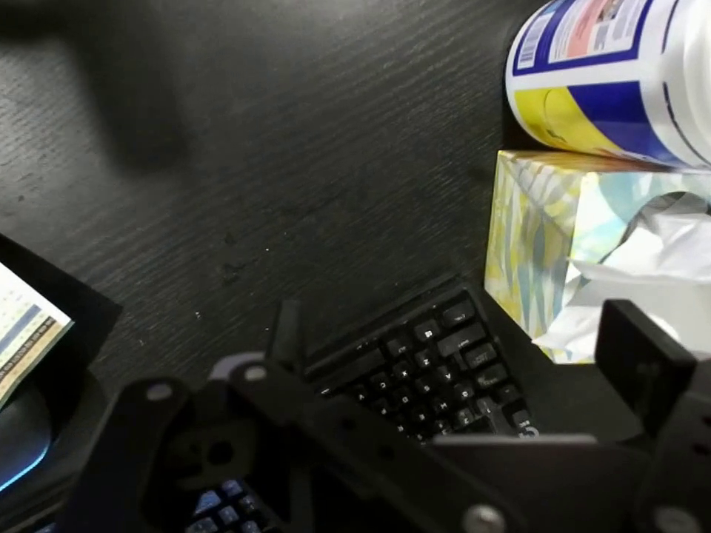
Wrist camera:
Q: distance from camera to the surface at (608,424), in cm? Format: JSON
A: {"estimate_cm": 48.3}
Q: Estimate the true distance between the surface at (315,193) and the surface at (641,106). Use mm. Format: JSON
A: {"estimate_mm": 225}
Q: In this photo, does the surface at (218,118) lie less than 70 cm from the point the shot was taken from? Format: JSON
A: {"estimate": true}
